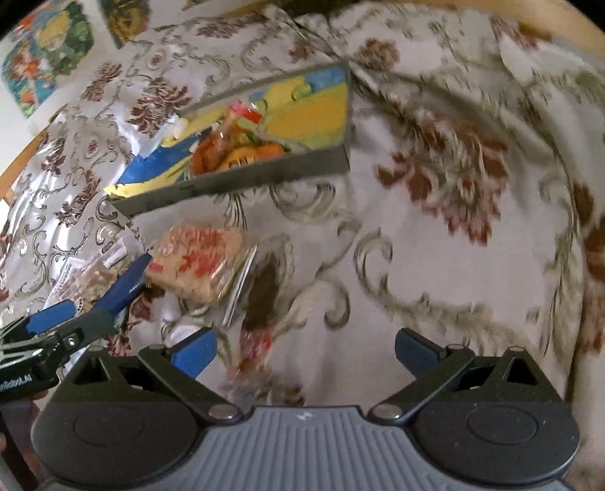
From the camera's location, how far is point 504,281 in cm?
15.5

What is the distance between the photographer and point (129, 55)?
0.508 meters

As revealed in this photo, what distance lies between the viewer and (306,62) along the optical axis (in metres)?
0.449

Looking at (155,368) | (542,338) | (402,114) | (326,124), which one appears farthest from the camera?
(326,124)

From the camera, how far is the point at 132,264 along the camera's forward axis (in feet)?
0.890

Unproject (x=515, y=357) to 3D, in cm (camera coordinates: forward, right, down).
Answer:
(6.7, 6.7, 3.0)

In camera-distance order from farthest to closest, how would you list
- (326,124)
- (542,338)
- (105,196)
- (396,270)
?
(105,196) → (326,124) → (396,270) → (542,338)

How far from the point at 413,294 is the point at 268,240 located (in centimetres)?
12.7

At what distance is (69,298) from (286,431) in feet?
0.994

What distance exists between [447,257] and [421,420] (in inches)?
6.31

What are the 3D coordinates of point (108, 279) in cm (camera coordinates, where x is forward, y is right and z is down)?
(25.3, -21.8, 1.9)

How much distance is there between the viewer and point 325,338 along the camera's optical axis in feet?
0.577

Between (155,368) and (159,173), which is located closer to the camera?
(155,368)

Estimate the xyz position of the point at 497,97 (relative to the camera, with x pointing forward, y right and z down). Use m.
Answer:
(0.184, 0.181, -0.157)

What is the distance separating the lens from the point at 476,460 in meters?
0.034

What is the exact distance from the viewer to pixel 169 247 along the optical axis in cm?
25.2

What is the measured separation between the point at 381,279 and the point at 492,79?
0.772ft

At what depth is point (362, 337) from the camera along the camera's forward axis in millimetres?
172

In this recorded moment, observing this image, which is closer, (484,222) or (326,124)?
(484,222)

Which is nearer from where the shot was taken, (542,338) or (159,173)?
(542,338)

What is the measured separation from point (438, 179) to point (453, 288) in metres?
0.086

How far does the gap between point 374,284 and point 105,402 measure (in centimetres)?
16.6

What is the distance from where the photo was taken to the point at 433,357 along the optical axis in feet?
0.292
